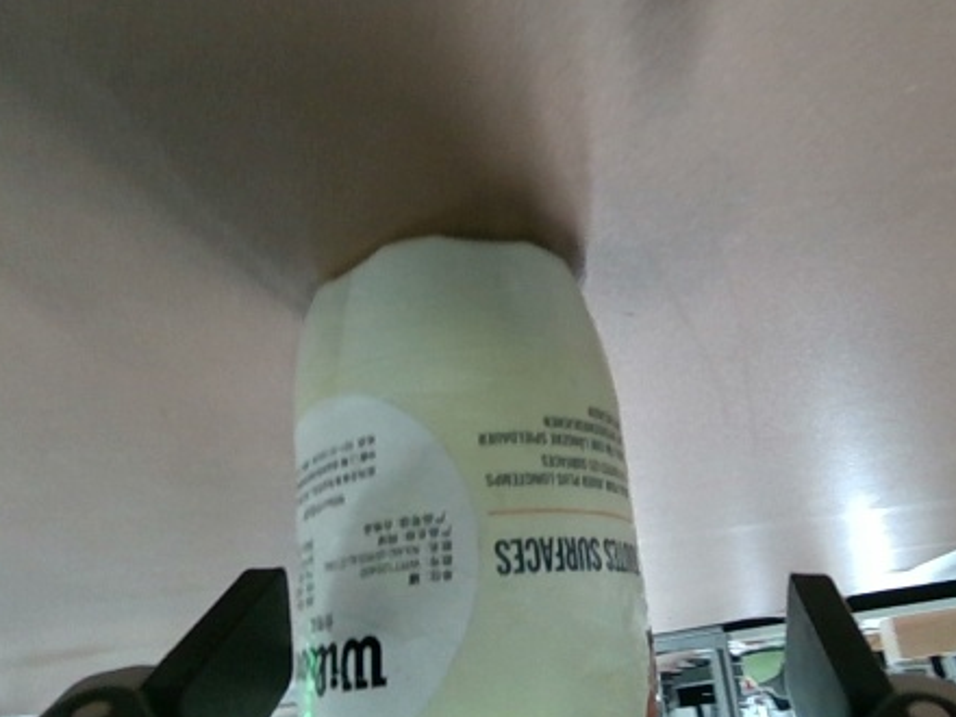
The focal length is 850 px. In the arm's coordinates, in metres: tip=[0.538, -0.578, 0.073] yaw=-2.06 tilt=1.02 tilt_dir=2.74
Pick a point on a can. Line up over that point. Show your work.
Can: pixel (470, 535)
Where the gripper would land: (494, 256)
Gap right in the picture ≈ -0.009 m
Gap up in the picture ≈ 0.020 m (as if seen from straight overhead; perspective puts the point's pixel below the landing spot)
Picture right, in the arm's axes = (cos(yaw), sin(yaw)) = (cos(-2.06), sin(-2.06)) = (-0.470, -0.883)
Picture up, in the arm's axes = (-sin(yaw), cos(yaw)) = (0.883, -0.470)
Move = gap right × picture right + gap up × picture up = -0.009 × (-0.470, -0.883) + 0.020 × (0.883, -0.470) = (0.022, -0.001) m
Target = tip + move = (0.538, -0.578) + (0.022, -0.001) = (0.560, -0.579) m
Length of the move = √(0.022² + (-0.001)²) = 0.022 m
Lined up to begin with (within 0.02 m)? 0.022 ≥ 0.02, so no
